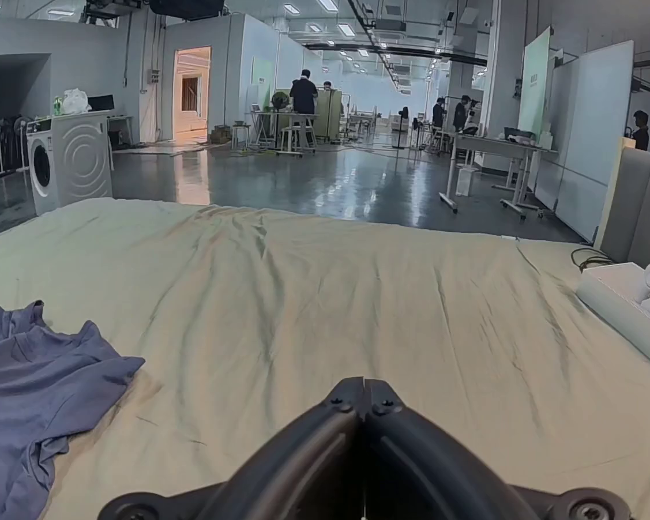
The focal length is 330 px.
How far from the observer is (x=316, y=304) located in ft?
1.805

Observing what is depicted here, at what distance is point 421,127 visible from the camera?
599.2 cm

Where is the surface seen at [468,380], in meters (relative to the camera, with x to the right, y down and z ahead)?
(0.185, 0.163, 0.389)

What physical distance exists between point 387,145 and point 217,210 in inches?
236.39

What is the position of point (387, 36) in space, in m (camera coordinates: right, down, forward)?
(1.281, -5.005, 6.127)

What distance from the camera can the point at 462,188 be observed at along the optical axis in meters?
3.490

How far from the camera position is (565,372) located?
382 mm

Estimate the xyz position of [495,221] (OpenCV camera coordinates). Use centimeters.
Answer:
(155.7, -34.6, 273.0)

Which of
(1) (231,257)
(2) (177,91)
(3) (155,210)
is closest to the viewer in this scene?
(1) (231,257)

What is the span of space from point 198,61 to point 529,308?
26.943ft

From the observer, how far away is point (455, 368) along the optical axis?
41.3 cm

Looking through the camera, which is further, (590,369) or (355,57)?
(355,57)

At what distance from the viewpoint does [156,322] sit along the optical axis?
47.3cm

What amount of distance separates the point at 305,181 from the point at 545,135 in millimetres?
2835

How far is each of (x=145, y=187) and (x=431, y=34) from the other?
6.521 m

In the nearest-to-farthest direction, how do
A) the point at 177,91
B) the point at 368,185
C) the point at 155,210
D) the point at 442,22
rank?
the point at 155,210 → the point at 368,185 → the point at 442,22 → the point at 177,91

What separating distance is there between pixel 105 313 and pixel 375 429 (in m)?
0.552

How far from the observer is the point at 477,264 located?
72.0cm

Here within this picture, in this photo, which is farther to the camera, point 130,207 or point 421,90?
point 421,90

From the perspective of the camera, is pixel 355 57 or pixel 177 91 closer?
pixel 355 57

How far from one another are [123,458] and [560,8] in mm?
7412

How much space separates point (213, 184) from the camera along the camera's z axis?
359.0 centimetres

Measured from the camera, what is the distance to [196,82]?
6.664 metres
